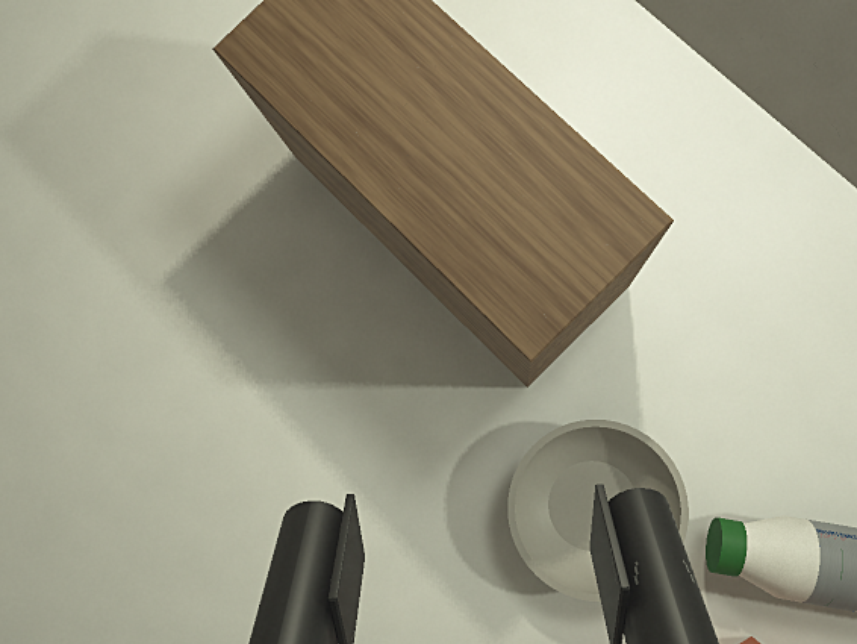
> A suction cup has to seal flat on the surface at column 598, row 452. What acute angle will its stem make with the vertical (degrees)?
Roughly 32 degrees
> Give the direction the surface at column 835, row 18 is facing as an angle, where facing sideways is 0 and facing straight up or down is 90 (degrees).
Roughly 0 degrees
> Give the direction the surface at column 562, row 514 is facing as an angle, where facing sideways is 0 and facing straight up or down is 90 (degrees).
Roughly 90 degrees
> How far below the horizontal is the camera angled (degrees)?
Roughly 77 degrees
